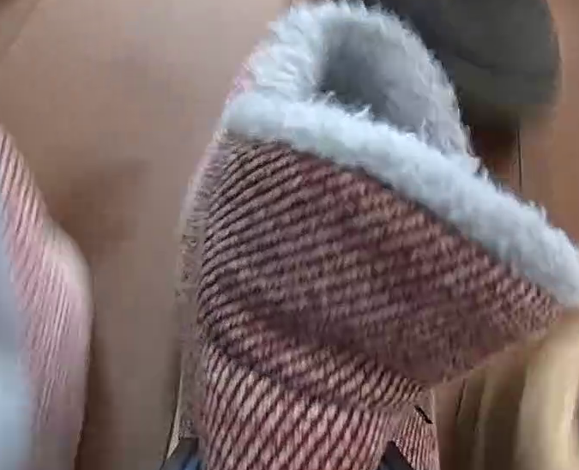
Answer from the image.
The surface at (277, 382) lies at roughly 10.5 cm from the camera.
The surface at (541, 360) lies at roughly 26.1 cm from the camera.
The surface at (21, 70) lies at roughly 29.7 cm from the camera.
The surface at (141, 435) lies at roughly 22.3 cm from the camera.
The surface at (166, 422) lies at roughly 22.7 cm from the camera.
